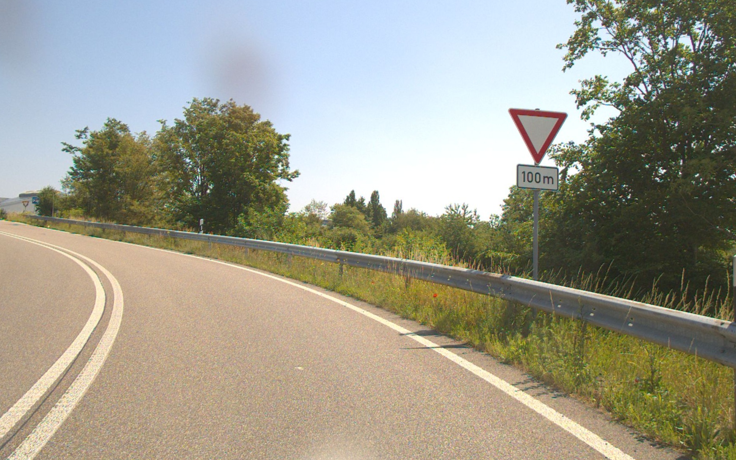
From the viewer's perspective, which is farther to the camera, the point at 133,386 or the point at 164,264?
the point at 164,264

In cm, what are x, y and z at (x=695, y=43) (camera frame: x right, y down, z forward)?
(562, -305, 1169)

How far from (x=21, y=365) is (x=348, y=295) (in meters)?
7.13

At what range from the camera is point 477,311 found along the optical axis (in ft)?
34.2

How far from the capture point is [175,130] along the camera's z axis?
41322 millimetres

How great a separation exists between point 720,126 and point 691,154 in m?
1.62

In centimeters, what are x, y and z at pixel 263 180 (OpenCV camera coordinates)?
(-617, -283, 4036)

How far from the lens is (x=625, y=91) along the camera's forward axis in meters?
13.2

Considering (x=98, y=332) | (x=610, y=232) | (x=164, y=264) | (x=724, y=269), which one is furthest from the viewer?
(x=164, y=264)

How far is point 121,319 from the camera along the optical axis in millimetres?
10203

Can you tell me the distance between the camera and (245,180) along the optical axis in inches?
1368

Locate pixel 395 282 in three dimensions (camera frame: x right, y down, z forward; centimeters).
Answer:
(48, 88, 1204)

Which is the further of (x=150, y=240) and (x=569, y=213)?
(x=150, y=240)

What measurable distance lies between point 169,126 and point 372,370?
3859 cm

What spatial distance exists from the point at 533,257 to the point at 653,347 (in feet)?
21.4

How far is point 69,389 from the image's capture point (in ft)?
20.2

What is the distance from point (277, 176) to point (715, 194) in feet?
94.7

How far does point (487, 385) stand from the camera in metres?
6.38

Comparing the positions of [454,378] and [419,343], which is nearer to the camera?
[454,378]

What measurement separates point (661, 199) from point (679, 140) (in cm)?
121

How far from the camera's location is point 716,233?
434 inches

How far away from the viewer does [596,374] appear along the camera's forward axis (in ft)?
20.2

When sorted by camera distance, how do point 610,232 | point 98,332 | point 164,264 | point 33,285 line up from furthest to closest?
point 164,264, point 33,285, point 610,232, point 98,332
